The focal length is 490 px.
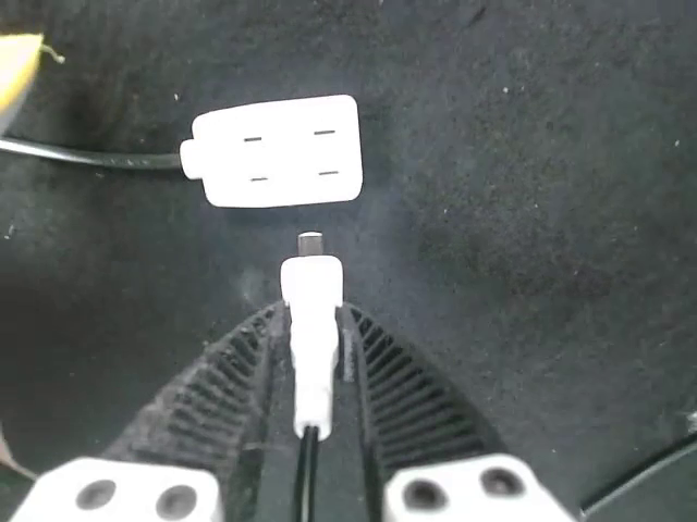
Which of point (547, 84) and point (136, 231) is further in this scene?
point (136, 231)

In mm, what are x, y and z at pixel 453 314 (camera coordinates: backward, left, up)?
(-183, -41, -23)

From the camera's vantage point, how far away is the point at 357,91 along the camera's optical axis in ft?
0.508

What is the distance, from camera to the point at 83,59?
6.09 inches

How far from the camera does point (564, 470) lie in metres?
0.208

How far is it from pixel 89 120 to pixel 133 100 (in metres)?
0.017

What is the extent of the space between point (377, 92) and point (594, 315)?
11.2cm

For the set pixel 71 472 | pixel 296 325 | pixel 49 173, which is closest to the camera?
pixel 71 472

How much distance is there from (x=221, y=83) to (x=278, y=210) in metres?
0.044

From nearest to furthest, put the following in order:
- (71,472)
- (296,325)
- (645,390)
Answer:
(71,472)
(296,325)
(645,390)

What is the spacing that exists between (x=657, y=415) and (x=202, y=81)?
8.27 inches

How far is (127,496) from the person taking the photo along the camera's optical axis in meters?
0.072

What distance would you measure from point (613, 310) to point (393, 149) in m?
0.099

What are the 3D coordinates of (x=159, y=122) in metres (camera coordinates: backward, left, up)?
(-0.161, 0.059, 0.043)

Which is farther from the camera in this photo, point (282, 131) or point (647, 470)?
point (647, 470)

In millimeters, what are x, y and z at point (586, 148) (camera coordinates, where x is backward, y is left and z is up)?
(-158, -78, 34)

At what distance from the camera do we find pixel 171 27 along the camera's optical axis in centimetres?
15.0

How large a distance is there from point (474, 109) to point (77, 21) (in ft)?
0.407

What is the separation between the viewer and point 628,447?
202 millimetres

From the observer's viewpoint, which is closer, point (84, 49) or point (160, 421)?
point (160, 421)

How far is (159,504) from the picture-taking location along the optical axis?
72mm

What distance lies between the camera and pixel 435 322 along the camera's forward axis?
0.185 m

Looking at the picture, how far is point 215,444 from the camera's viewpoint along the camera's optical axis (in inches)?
3.32
